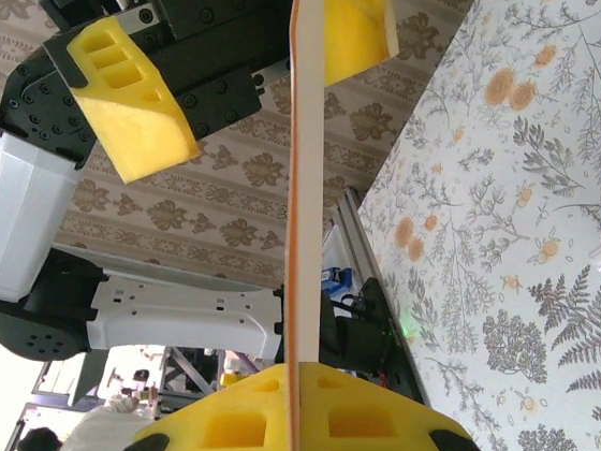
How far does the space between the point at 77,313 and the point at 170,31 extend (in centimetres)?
31.9

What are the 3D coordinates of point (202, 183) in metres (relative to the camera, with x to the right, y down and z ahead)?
(-0.170, -0.073, 0.721)

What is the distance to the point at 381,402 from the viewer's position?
72 mm

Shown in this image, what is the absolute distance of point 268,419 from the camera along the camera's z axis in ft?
0.23

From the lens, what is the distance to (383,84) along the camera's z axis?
2.139 ft

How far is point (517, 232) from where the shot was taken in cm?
37.5

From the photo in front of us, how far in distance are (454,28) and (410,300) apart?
407 millimetres

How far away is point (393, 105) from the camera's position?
67.5cm

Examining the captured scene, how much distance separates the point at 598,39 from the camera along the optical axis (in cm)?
34.4

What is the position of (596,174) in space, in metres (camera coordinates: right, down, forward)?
(0.223, -0.038, 0.317)

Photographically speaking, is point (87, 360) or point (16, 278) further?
point (87, 360)

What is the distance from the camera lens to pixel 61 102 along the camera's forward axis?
0.837ft

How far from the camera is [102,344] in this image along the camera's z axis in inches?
16.43

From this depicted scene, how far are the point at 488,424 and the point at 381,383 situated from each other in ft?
0.49

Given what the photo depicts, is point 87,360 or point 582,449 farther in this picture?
point 87,360

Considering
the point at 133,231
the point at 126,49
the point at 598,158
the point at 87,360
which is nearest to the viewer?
the point at 126,49

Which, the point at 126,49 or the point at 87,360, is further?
the point at 87,360

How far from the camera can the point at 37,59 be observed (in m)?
0.24

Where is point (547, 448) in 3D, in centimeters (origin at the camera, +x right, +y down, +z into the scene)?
(17.7, 16.0, 30.1)

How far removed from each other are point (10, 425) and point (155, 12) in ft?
11.55

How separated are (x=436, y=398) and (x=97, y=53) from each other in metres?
0.42

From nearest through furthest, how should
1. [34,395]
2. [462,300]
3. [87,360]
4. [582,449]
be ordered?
1. [582,449]
2. [462,300]
3. [87,360]
4. [34,395]

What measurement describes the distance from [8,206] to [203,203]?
1.446ft
